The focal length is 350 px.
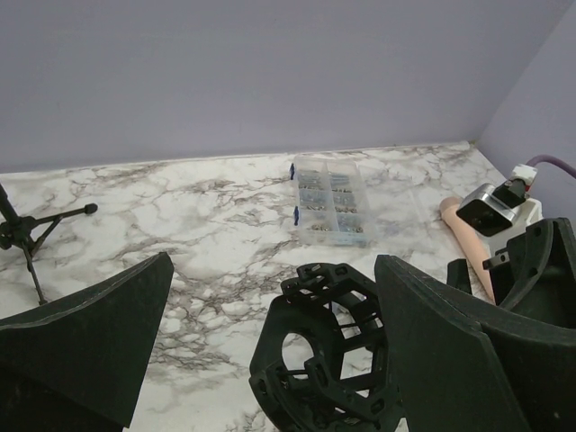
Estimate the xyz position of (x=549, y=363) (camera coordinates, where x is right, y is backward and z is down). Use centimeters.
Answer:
(3.8, -5.1, 2.1)

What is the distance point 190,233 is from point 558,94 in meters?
0.835

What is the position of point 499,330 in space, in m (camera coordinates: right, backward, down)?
(0.042, -0.069, 0.022)

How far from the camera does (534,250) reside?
249mm

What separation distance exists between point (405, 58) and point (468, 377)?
747mm

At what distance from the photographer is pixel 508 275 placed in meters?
0.314

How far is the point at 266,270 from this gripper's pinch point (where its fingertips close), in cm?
43.0

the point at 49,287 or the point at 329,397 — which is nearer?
the point at 329,397

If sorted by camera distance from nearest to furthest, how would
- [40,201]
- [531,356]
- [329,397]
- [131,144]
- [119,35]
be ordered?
1. [531,356]
2. [329,397]
3. [119,35]
4. [40,201]
5. [131,144]

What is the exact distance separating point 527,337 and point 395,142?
2.869 ft

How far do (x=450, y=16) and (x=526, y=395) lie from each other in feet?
2.555

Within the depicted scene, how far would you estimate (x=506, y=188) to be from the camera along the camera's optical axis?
312mm

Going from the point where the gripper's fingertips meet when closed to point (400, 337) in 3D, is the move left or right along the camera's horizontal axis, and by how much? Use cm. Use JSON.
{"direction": "right", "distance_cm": 4.3}

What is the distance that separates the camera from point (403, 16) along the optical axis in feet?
2.077

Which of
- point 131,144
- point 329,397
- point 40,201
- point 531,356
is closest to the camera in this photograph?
point 531,356

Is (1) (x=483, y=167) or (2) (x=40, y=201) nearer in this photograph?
(2) (x=40, y=201)

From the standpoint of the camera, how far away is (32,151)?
61.1 centimetres

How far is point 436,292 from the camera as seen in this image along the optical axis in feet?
0.328

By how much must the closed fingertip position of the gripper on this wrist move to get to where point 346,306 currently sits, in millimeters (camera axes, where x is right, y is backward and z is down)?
(45, -96, 41)

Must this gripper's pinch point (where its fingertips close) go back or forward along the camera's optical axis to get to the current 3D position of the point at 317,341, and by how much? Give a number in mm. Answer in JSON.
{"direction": "forward", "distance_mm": 95}

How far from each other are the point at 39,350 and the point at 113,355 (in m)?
0.032

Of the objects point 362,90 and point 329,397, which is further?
point 362,90

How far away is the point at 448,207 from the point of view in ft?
2.303

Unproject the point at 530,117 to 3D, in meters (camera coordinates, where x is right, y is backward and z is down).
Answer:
(0.574, -0.832, -0.246)

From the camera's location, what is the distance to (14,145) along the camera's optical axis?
0.593m

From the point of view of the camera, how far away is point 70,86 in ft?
1.811

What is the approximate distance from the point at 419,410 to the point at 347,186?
0.645 meters
